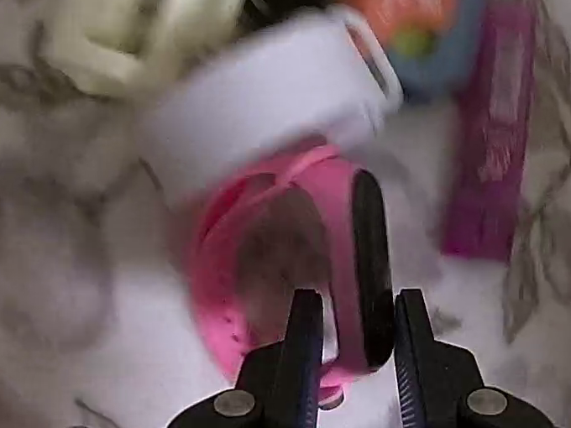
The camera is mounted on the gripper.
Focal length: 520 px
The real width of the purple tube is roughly 20 mm.
